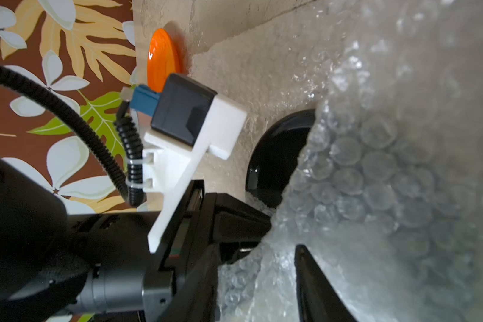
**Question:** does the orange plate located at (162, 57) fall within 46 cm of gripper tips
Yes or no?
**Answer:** Yes.

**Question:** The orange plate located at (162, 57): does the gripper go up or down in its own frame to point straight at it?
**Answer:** Up.

